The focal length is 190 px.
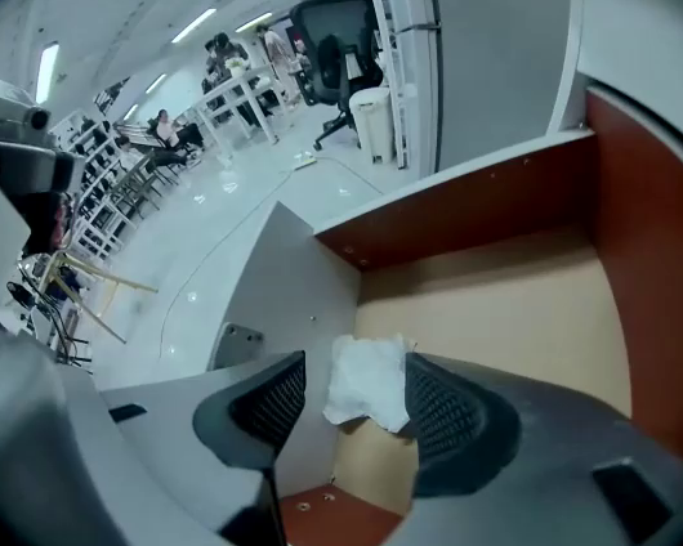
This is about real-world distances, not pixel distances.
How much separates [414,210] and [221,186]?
2139 mm

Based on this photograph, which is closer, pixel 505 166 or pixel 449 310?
pixel 505 166

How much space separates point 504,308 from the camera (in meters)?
0.153

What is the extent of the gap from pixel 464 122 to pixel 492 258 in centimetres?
43.8

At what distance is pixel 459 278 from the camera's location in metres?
0.194

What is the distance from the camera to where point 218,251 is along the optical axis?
1143 millimetres

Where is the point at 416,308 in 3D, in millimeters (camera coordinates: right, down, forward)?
(87, 42, 216)

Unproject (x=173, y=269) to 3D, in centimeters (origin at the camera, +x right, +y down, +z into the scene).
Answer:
(-126.6, -0.5, 121.5)

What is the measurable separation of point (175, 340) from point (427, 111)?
1.511 meters

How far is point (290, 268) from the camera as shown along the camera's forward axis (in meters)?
0.201

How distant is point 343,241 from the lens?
0.759 ft

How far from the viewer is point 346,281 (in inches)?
10.49

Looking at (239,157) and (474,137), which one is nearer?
(474,137)

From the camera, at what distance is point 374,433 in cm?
17.5

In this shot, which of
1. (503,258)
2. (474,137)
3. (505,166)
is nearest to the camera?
(505,166)

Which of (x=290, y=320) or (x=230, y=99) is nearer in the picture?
(x=290, y=320)

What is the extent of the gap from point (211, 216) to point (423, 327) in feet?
5.755

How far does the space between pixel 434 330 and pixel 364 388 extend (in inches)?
3.74

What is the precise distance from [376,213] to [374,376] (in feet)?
0.537

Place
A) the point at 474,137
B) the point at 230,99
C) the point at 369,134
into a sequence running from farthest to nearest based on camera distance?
the point at 230,99
the point at 369,134
the point at 474,137

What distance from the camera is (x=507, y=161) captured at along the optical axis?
101mm

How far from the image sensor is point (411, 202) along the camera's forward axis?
0.159 meters

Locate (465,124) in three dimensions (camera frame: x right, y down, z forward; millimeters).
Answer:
(319, -378, 365)
